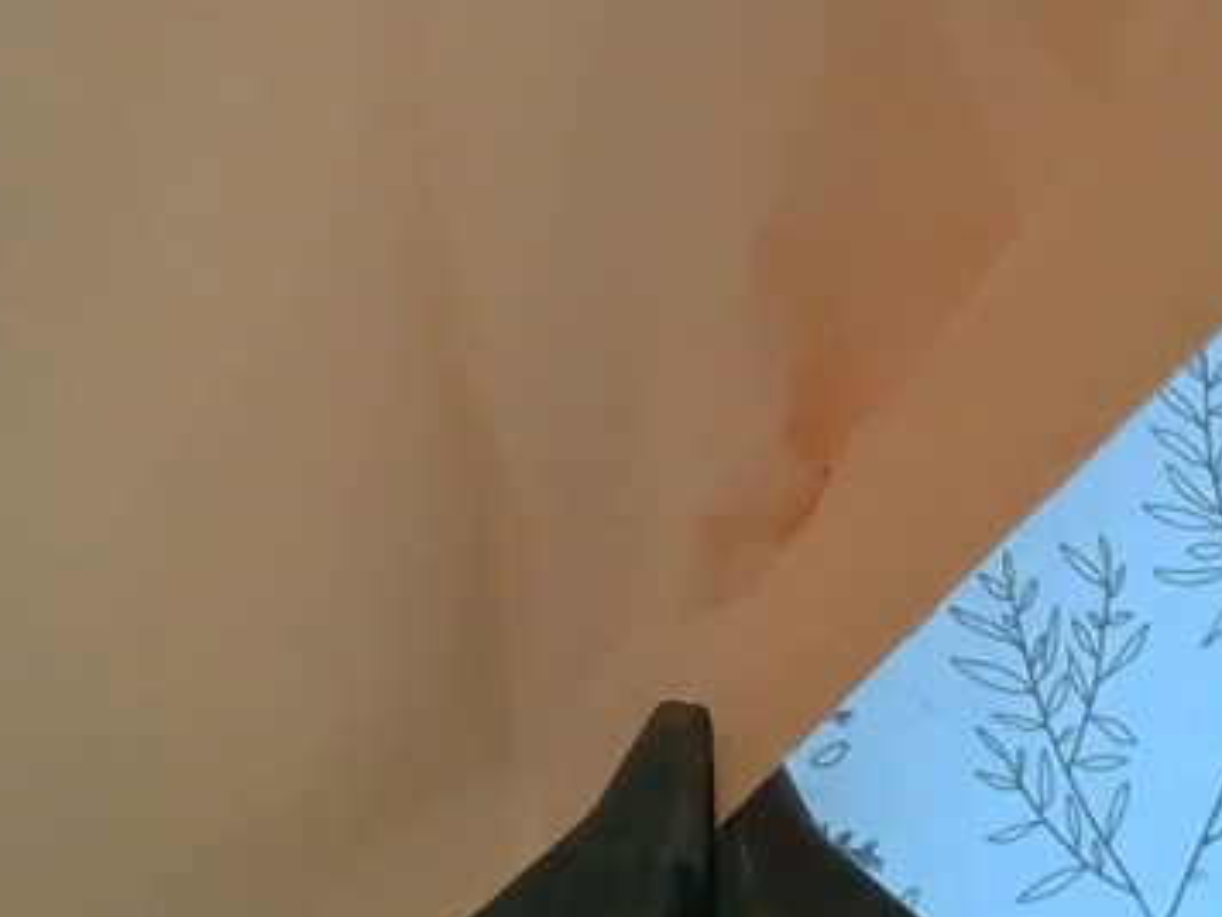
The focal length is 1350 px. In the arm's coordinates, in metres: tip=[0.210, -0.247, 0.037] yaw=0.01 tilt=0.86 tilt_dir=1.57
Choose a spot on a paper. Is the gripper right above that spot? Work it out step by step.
Paper: at (327, 276)
Going straight down, the gripper lands at: (711, 714)
Error right in the image ≈ -0.049 m
Error up in the image ≈ 0.056 m
Image right, in the arm's axes = (cos(yaw), sin(yaw)) = (cos(0.01), sin(0.01)) = (1.000, 0.010)
Image up, in the arm's axes = (-sin(yaw), cos(yaw)) = (-0.010, 1.000)
Move = error right * image right + error up * image up = -0.049 * (1.000, 0.010) + 0.056 * (-0.010, 1.000) = (-0.050, 0.056) m
New position = tip + move = (0.210, -0.247) + (-0.050, 0.056) = (0.160, -0.191) m
Length of the move = sqrt((-0.050)^2 + 0.056^2) = 0.075 m
Lined up (within 0.02 m)? 0.075 >= 0.02, so no
